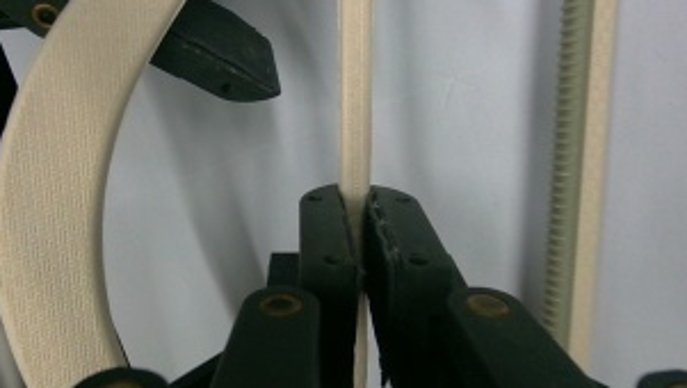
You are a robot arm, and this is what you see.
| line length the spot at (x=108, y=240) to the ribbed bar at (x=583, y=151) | 13.2 centimeters |
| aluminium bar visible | no |
